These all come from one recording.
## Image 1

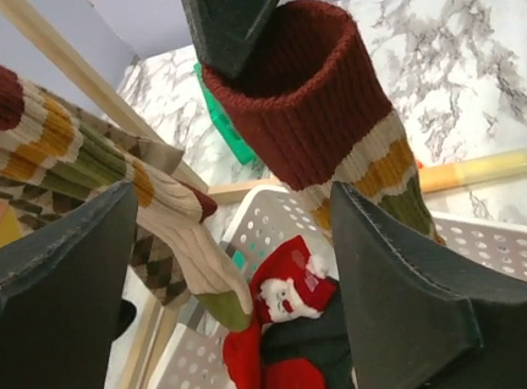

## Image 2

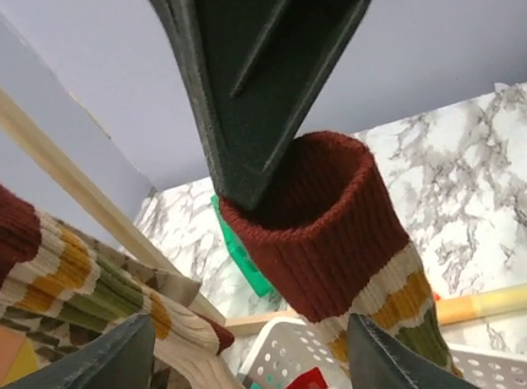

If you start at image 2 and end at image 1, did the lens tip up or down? down
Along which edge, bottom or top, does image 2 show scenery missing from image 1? top
